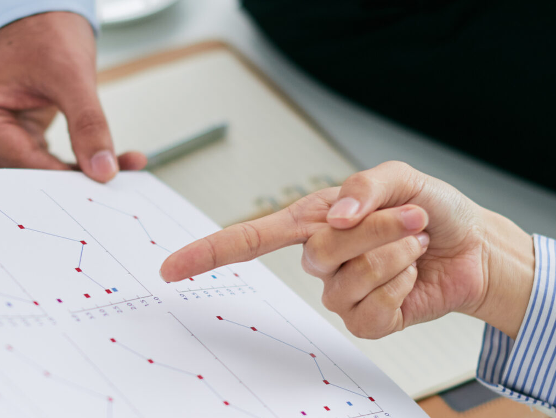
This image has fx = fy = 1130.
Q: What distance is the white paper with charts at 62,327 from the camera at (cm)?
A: It's 42.5 cm away.
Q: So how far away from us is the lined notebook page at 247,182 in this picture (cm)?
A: Roughly 62.5 cm from the viewpoint.
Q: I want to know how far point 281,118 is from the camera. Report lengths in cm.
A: Point 281,118 sits about 66.8 cm away.
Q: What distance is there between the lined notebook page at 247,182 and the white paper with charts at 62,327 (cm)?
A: The distance is about 22.6 cm.
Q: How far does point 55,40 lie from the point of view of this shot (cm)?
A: 57.0 cm or so.
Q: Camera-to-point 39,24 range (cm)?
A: It's 57.8 cm away.
